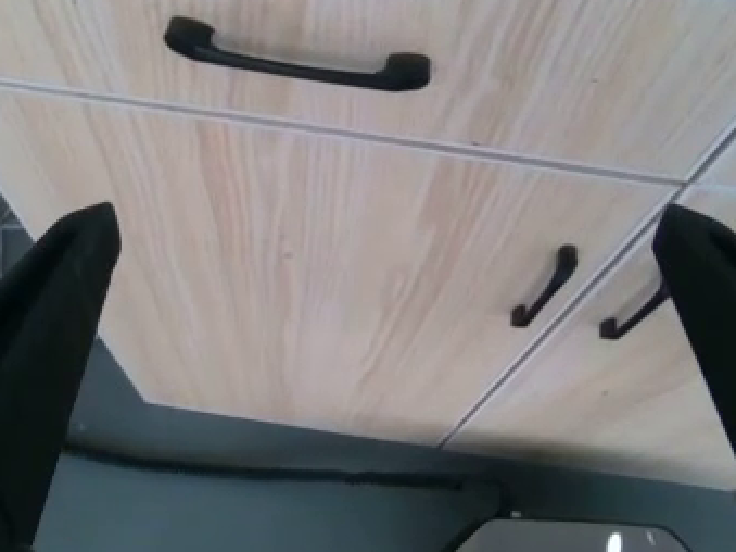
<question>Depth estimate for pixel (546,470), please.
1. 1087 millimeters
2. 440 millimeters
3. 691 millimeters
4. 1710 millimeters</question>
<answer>1.</answer>
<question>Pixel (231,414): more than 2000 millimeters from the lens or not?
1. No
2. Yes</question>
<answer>1.</answer>
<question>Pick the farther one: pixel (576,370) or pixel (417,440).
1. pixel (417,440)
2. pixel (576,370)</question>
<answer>1.</answer>
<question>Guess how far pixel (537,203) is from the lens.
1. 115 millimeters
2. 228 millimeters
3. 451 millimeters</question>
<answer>3.</answer>
